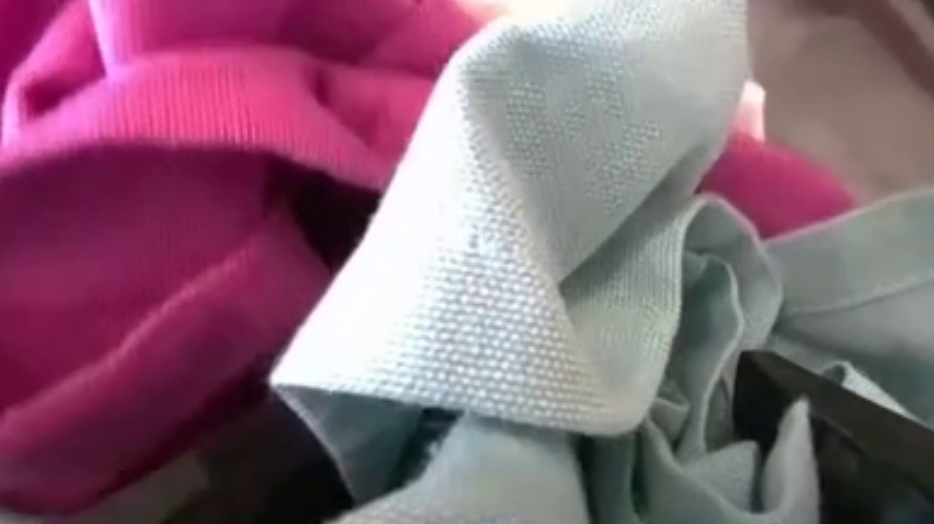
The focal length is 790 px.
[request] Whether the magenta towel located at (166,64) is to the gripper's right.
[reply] Nope
